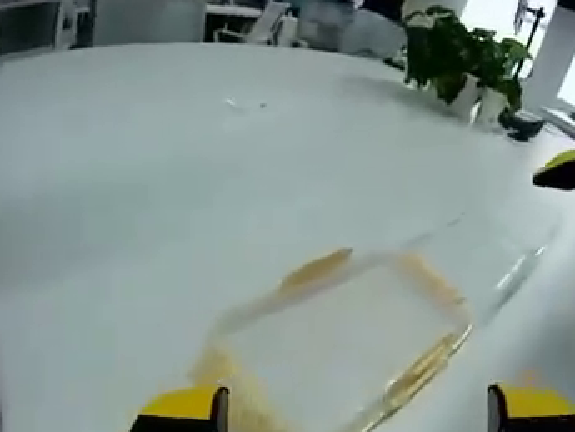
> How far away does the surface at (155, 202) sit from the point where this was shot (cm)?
30.7 centimetres
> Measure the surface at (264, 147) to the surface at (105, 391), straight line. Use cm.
33.9 centimetres
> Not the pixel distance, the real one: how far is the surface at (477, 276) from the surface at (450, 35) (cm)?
72.1 centimetres
